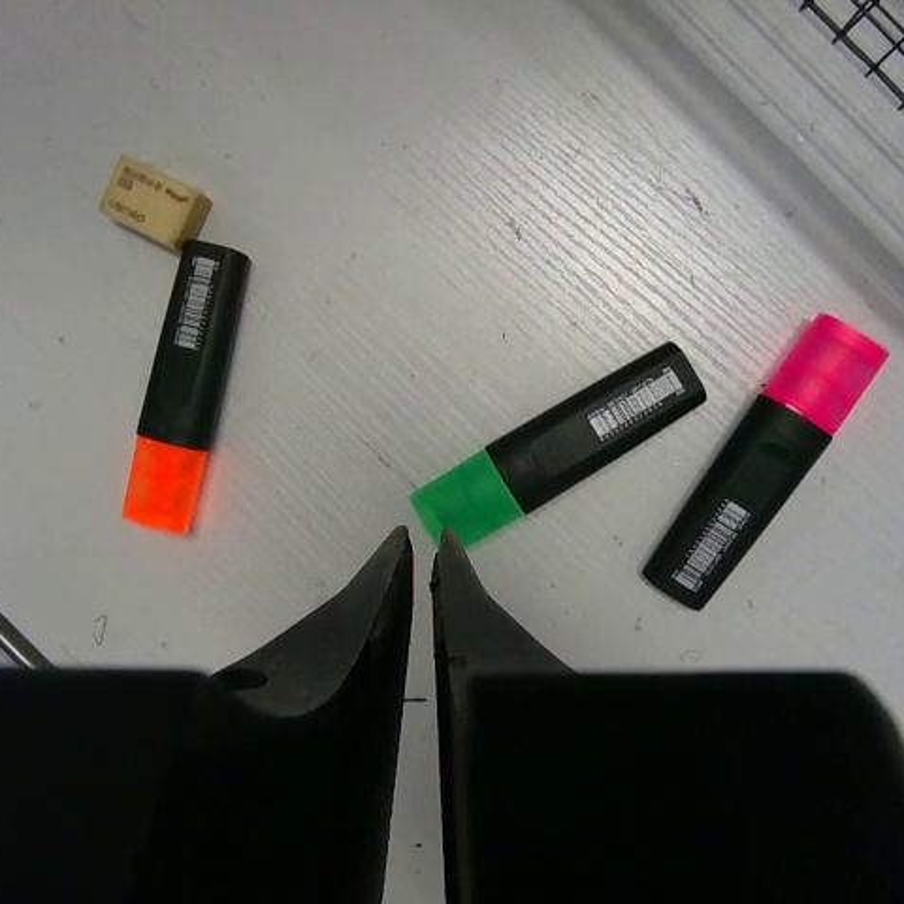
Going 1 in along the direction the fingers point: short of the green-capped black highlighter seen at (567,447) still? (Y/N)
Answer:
Y
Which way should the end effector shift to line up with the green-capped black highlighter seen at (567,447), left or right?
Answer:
Right
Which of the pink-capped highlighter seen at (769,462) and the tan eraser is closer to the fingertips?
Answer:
The pink-capped highlighter
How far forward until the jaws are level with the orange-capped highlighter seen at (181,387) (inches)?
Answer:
4.1 in
